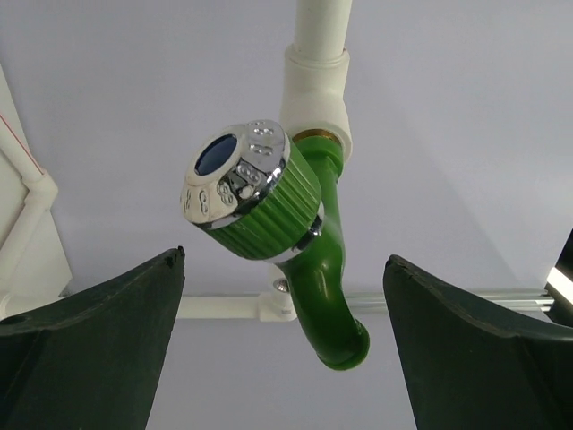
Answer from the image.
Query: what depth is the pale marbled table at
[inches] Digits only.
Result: not in this picture
Query: Where in the image do you see the green faucet, and how far from the camera (in inches)?
Result: (325,270), 4.8 inches
Query: How far from the camera would you say the spot at pixel (54,183) is in inches? Digits only.
Result: 21.4
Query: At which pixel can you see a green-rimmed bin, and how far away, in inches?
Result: not found
